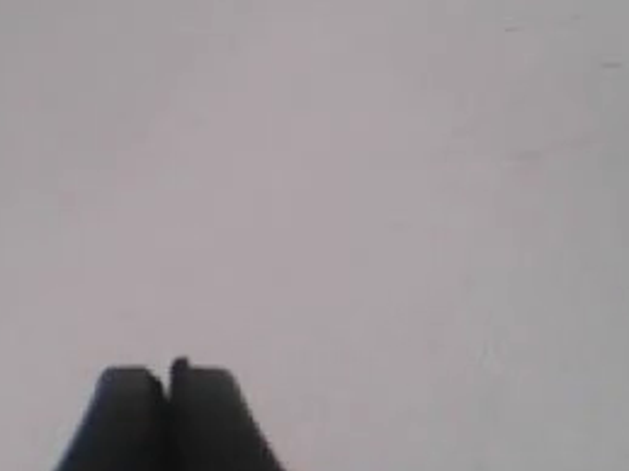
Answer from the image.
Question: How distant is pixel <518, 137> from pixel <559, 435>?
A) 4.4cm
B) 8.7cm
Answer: B)

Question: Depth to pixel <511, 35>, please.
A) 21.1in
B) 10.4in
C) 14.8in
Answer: C)

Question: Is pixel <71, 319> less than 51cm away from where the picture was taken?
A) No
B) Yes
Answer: B)

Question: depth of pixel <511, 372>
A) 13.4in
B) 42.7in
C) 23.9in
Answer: A)

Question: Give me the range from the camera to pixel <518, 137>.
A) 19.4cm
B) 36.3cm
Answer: B)

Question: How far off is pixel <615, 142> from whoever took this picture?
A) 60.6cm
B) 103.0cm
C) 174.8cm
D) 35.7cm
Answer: D)

